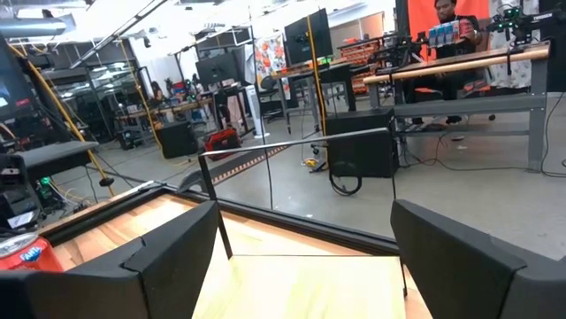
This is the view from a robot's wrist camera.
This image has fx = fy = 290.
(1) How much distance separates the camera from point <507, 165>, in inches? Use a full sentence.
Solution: Looking through the camera, point <507, 165> is about 88.9 inches away.
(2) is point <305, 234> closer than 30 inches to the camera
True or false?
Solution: True
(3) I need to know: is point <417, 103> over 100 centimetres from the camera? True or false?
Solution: True
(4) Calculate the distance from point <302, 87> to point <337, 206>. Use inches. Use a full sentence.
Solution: A straight line from point <302, 87> to point <337, 206> would be 103.6 inches long.
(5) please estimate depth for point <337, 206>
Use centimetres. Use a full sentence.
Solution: Point <337, 206> lies at roughly 219.4 centimetres from the camera.
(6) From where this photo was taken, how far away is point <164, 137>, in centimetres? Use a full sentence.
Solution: From the lens, point <164, 137> is about 443.4 centimetres away.
